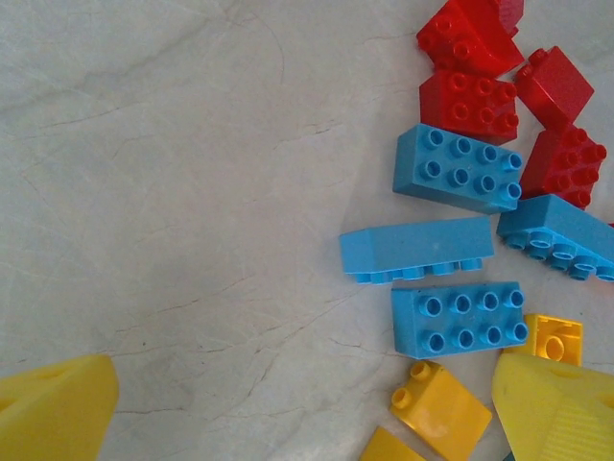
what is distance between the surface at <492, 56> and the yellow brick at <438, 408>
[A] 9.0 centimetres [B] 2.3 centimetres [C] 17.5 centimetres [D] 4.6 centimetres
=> [C] 17.5 centimetres
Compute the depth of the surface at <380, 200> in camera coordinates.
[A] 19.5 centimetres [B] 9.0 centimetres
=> [A] 19.5 centimetres
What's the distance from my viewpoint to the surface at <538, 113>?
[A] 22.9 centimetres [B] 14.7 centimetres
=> [A] 22.9 centimetres
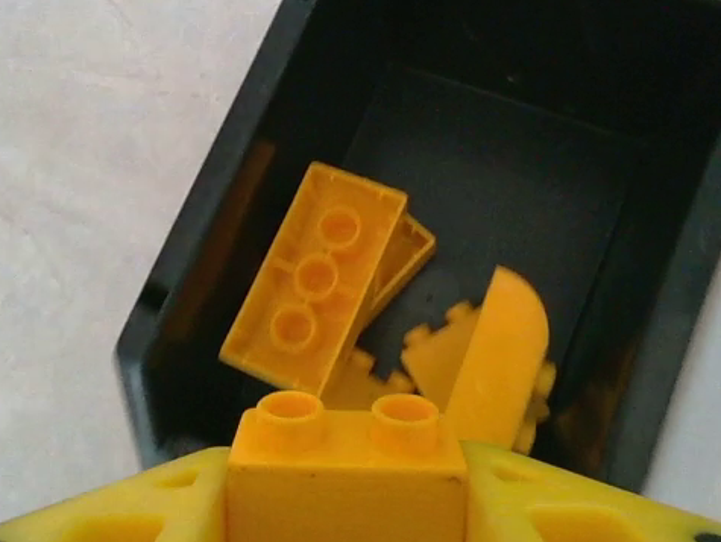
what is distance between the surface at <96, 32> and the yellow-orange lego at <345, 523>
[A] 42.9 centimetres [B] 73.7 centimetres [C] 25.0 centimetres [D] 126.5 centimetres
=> [C] 25.0 centimetres
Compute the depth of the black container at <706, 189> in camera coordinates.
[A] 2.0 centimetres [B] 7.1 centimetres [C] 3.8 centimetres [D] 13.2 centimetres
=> [D] 13.2 centimetres
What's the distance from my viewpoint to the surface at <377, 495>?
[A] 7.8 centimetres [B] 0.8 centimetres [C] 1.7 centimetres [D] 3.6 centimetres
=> [A] 7.8 centimetres
